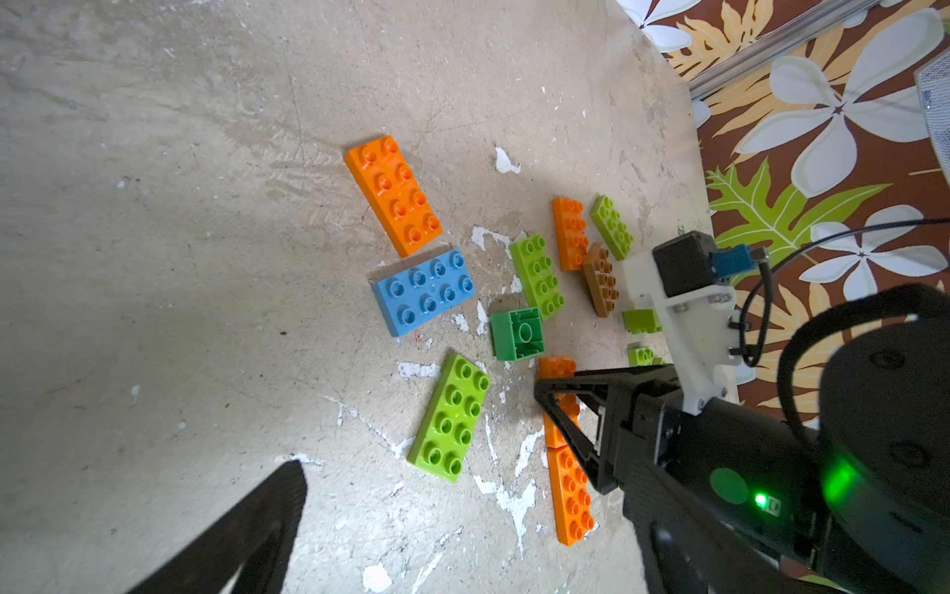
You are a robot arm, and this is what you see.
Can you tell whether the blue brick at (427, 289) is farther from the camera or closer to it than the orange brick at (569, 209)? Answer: Closer
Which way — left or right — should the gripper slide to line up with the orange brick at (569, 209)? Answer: Right
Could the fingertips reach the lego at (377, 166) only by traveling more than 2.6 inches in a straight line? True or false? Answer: True
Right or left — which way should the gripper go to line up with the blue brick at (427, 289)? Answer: Left
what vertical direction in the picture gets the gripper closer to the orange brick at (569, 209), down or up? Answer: Up
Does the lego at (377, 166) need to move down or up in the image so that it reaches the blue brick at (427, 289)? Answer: Down
